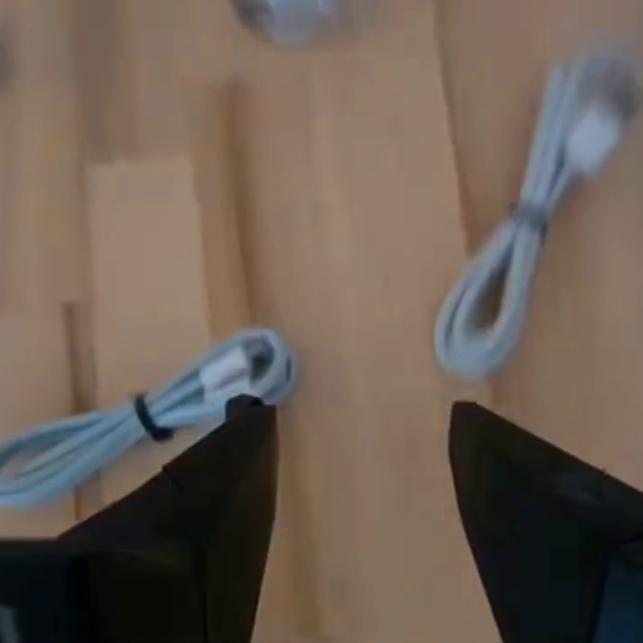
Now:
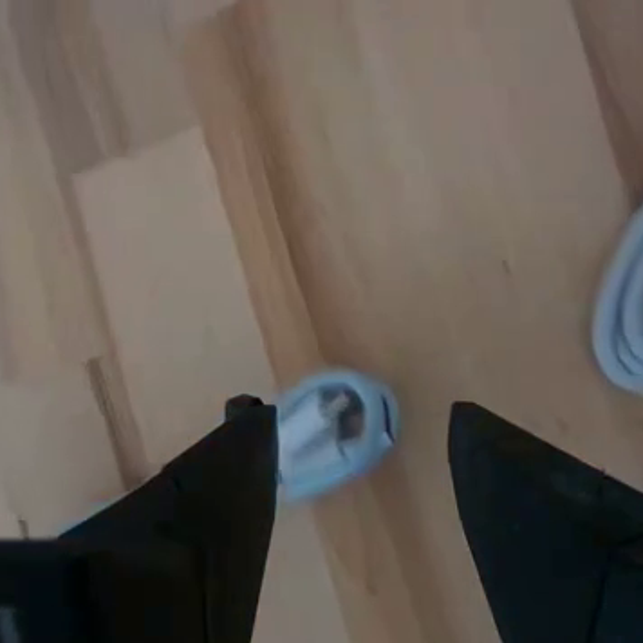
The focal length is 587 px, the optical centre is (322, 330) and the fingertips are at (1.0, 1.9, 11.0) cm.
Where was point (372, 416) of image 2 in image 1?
[279, 364]
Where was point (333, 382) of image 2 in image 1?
[255, 336]
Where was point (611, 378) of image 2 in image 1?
[441, 362]
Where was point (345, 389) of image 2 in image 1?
[264, 341]
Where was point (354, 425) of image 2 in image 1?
[265, 369]
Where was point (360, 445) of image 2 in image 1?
[266, 382]
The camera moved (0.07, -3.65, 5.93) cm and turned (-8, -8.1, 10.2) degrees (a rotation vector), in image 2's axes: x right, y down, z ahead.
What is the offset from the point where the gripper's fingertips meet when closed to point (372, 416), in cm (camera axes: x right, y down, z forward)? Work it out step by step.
In image 1: (279, 364)
Lens distortion: small
With the camera's turn undone = (279, 364) rotated by (8, 8.1, -10.2) degrees = (361, 282)
Disparity in y = 282 − 416 = -134 px
Pixels from centre = 282 − 330 = -48 px
Depth = (focal length × move down − pixels from centre × move ahead) ÷ disparity = (587 × (-3.65) − (-48) × 5.93) ÷ (-134) = (-2142.55 − (-284.64)) ÷ (-134) = -1857.91 ÷ (-134) = 13.9 cm
Right of the camera = (x − centre x) × depth ÷ focal length = (372 − 322) × 13.9 ÷ 587 = 1.2 cm
Down from the camera = (y − centre y) × depth ÷ focal length = (416 − 330) × 13.9 ÷ 587 = 2.0 cm
Offset = (right, down, depth) − fingertips = (1.2, 2.0, 13.9) − (1.0, 1.9, 11.0) = (0.2, 0.1, 2.9) cm
If I closed now, would that point be between the fingertips? no
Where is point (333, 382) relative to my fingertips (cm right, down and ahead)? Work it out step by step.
In image 1: (255, 336)
Lens distortion: small
With the camera's turn undone = (255, 336) rotated by (8, 8.1, -10.2) degrees = (333, 259)
Disparity in y = 259 − 382 = -123 px
Pixels from centre = 259 − 330 = -71 px
Depth = (focal length × move down − pixels from centre × move ahead) ÷ disparity = (587 × (-3.65) − (-71) × 5.93) ÷ (-123) = (-2142.55 − (-421.03)) ÷ (-123) = -1721.52 ÷ (-123) = 14.0 cm
Right of the camera = (x − centre x) × depth ÷ focal length = (333 − 322) × 14.0 ÷ 587 = 0.3 cm
Down from the camera = (y − centre y) × depth ÷ focal length = (382 − 330) × 14.0 ÷ 587 = 1.2 cm
Offset = (right, down, depth) − fingertips = (0.3, 1.2, 14.0) − (1.0, 1.9, 11.0) = (-0.7, -0.7, 3.0) cm
If I closed now, would that point be between the fingertips? no
